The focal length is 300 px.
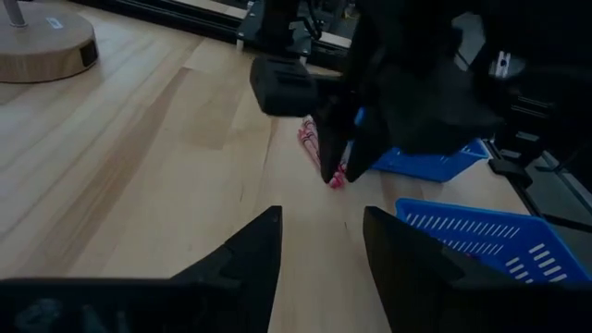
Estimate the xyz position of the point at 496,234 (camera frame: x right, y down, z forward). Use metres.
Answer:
(0.184, 0.060, 0.275)

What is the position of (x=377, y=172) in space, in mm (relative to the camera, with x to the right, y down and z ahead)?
(94, 4, 354)

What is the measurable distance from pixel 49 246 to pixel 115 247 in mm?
40

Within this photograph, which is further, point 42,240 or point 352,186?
point 352,186

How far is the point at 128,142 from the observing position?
289mm

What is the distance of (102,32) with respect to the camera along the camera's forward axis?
1.402ft

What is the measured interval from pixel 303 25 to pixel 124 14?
30.7 cm

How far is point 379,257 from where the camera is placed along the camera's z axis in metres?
0.09

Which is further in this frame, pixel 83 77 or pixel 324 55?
pixel 324 55

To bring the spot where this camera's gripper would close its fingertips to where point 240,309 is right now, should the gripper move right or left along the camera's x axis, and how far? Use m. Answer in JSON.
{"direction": "left", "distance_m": 0.020}

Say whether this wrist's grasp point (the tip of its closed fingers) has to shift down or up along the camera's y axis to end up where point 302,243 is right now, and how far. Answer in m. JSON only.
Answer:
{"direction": "down", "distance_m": 0.045}

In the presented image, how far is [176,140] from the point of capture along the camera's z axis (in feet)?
1.01

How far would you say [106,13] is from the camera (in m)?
0.47

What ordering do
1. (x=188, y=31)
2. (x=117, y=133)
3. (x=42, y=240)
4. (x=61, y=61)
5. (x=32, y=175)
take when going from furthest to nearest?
(x=188, y=31), (x=61, y=61), (x=117, y=133), (x=32, y=175), (x=42, y=240)

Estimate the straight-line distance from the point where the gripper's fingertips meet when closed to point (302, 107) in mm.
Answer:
98

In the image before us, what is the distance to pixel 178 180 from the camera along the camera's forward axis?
272 millimetres

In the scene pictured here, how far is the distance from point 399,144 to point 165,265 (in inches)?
7.10

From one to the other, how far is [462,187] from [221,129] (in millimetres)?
304

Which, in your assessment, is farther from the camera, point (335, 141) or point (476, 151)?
point (476, 151)

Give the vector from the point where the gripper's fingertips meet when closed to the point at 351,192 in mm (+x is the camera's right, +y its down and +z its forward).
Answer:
(47, 6, 208)

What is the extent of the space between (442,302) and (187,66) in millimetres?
439

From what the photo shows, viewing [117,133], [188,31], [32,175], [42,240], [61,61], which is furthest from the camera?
[188,31]

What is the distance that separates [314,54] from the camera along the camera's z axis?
1.681 ft

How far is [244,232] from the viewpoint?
0.266ft

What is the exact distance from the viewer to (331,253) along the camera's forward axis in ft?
0.84

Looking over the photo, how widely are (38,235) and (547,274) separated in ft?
1.31

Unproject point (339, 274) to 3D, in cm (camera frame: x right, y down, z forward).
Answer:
(3.4, 8.6, 24.5)
